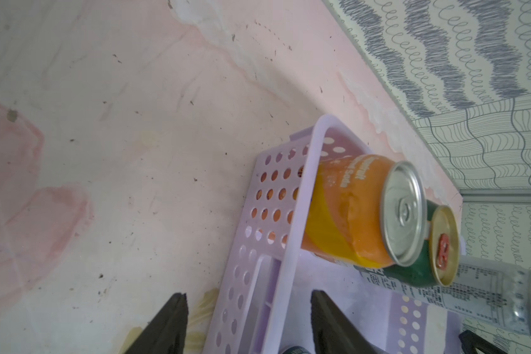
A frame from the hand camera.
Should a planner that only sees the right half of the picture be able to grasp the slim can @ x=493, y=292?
yes
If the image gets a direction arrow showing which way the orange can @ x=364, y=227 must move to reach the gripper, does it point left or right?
left
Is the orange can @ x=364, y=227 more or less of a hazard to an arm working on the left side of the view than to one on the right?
less
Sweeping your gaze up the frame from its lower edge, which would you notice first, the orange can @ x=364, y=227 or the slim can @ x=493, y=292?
the slim can
